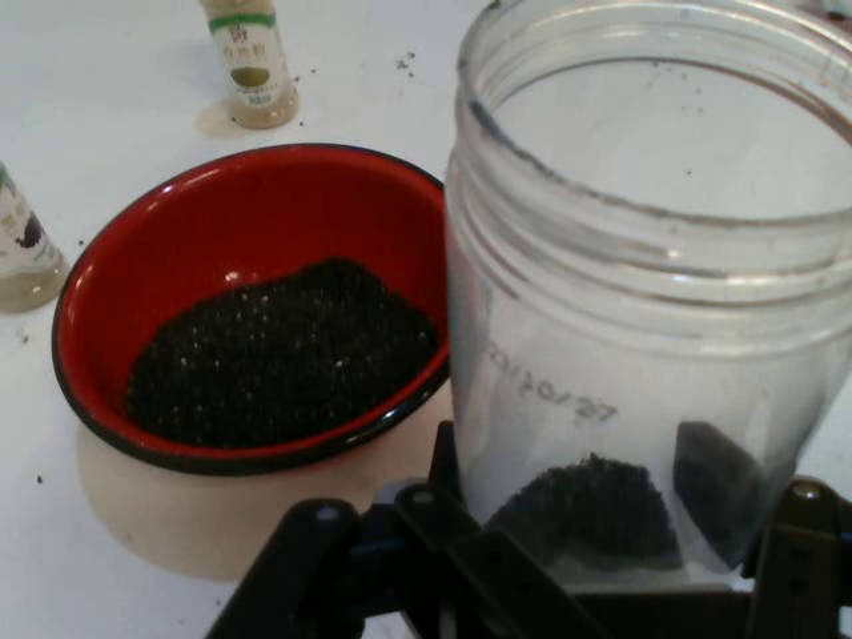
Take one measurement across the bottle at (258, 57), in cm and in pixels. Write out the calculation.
Physical size ~ 3.1 cm
Edge pixels: (225, 66), (282, 51)
Size in pixels = sqrt((282 - 225)**2 + (66 - 51)**2) = 59 px
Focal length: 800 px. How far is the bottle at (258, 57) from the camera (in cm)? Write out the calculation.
Distance from the camera = focal length * physical size / size in pixels = 800 * 3.1 / 59 = 42.0 cm
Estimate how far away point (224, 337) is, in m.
0.290
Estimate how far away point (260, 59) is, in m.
0.418
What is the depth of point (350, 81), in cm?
47.0
